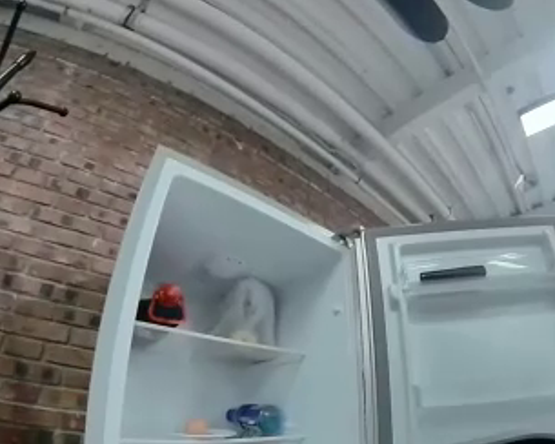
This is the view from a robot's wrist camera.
> Judging by depth only, is pixel (206, 113) nearer to the viewer than pixel (330, 288)? (Y/N)
N.
> What's the distance to pixel (344, 182) from the camera position? (Unit: m)
1.97
> In this picture, how far from the camera is pixel (350, 126)? (Unit: m)
1.76
> What's the z-distance of pixel (179, 100) from the camera? (Unit: m)
1.42
> I wonder if pixel (315, 441) is further away from the camera than pixel (404, 119). (Y/N)
N.
> Find the real distance, not the image one, between pixel (179, 100) and pixel (206, 113). (Unit: m)
0.15
